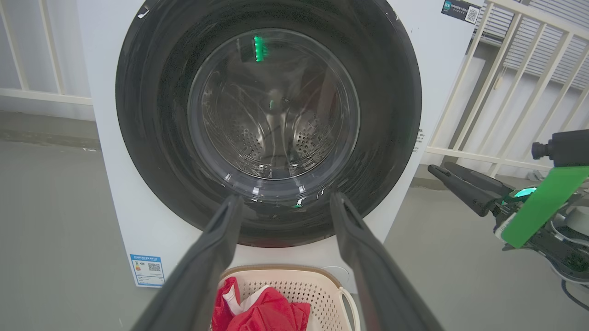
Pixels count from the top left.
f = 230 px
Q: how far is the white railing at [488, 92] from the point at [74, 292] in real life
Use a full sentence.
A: A string stretched from the point at [74, 292] to the white railing at [488, 92] would measure 2.185m.
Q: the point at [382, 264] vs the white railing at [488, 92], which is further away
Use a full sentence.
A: Given the point at [382, 264] and the white railing at [488, 92], the farther one from the lens is the white railing at [488, 92].
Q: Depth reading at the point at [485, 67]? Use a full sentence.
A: From where the picture was taken, the point at [485, 67] is about 1.388m away.
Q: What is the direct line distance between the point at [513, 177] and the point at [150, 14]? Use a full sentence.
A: The estimated distance from the point at [150, 14] to the point at [513, 177] is 2.316m.
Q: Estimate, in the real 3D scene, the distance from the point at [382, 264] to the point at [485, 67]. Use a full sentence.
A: Measured in 3D, the distance from the point at [382, 264] to the point at [485, 67] is 1.920m.
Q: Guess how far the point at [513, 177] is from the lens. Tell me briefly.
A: From the lens, the point at [513, 177] is about 1.662m away.
